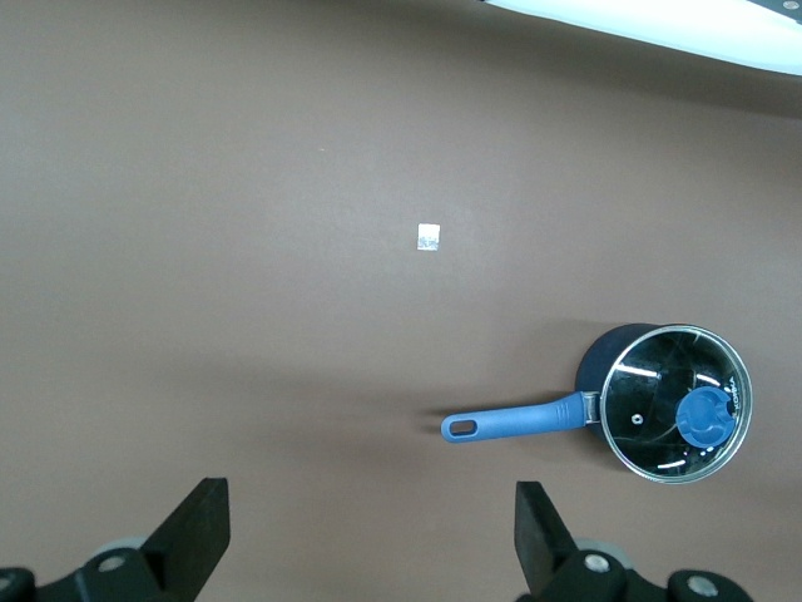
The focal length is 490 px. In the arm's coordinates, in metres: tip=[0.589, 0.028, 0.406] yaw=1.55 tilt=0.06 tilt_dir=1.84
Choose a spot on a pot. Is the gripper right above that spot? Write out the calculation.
Pot: pixel (600, 378)
Spot straight below the gripper: (378, 334)
Error right in the picture ≈ 0.238 m
Error up in the picture ≈ -0.045 m
Picture right, in the arm's axes = (cos(yaw), sin(yaw)) = (cos(1.55), sin(1.55)) = (0.021, 1.000)
Picture up, in the arm's axes = (-sin(yaw), cos(yaw)) = (-1.000, 0.021)
Move = error right × picture right + error up × picture up = 0.238 × (0.021, 1.000) + (-0.045) × (-1.000, 0.021) = (0.050, 0.237) m
New position = tip + move = (0.589, 0.028) + (0.050, 0.237) = (0.639, 0.265) m
Length of the move = √(0.050² + 0.237²) = 0.242 m
Lined up (within 0.02 m)? 0.242 ≥ 0.02, so no
